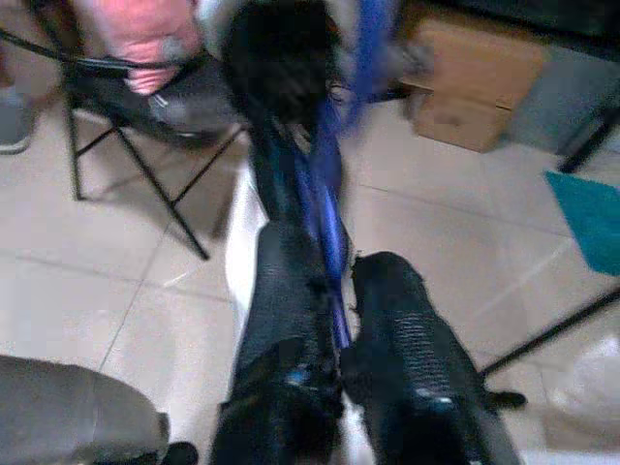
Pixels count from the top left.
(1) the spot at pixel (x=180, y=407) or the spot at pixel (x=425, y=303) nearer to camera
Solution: The spot at pixel (x=425, y=303)
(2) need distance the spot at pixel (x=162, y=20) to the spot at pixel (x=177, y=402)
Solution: 81.6 cm
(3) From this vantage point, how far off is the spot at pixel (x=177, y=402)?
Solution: 83.8 cm
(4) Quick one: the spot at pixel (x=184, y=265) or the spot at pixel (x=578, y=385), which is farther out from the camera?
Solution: The spot at pixel (x=184, y=265)
